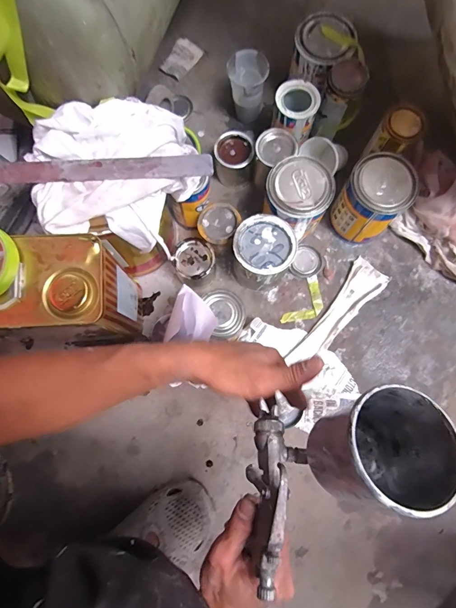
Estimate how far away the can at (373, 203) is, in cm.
59.8
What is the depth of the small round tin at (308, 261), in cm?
65.1
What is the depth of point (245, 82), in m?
0.628
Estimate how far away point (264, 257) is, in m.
0.548
